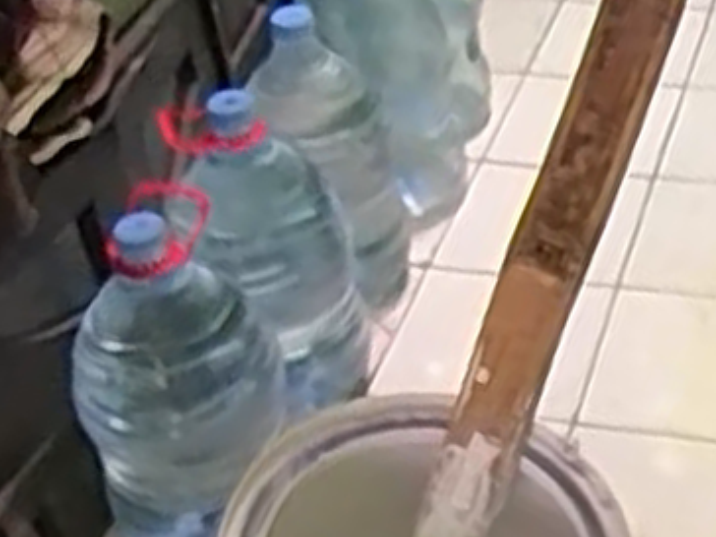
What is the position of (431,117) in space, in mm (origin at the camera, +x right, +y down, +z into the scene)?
(129, -263, 2490)

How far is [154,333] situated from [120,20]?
44.6 centimetres

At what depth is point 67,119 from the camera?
1754 millimetres

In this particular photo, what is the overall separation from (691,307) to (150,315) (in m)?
0.848

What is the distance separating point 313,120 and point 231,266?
1.092 feet

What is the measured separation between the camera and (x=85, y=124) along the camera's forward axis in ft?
5.790

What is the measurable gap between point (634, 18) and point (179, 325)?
1422mm

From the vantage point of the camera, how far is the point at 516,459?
1.257 feet

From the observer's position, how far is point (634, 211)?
93.03 inches

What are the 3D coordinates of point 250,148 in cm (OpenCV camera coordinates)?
(-13.8, -15.7, 190.7)

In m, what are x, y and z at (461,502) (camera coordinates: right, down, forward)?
(0.028, 0.064, 0.387)

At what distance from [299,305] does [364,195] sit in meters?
0.365

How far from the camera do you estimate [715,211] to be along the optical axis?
235.0 cm

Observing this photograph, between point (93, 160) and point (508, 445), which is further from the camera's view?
point (93, 160)

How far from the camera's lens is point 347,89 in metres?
2.134

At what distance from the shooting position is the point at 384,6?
2403 mm

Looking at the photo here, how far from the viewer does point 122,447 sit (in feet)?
5.695

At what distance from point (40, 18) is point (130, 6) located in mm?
190

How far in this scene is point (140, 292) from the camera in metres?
1.760

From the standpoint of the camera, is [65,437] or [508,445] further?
[65,437]
